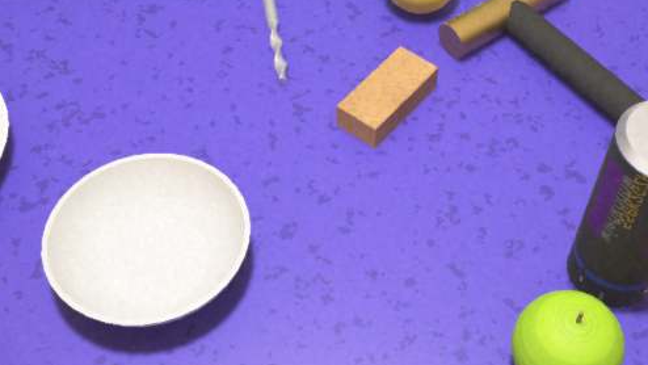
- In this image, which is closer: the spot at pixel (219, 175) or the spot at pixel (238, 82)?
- The spot at pixel (219, 175).
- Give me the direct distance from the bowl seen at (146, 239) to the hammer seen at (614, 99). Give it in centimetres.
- 32cm.
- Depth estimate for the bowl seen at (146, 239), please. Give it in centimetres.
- 56cm.
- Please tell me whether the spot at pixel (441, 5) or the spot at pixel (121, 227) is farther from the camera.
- The spot at pixel (441, 5).
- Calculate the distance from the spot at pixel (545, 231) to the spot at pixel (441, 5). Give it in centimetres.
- 20cm.
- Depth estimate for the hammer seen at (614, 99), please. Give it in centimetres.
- 59cm.
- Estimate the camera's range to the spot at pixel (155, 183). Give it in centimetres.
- 57cm.
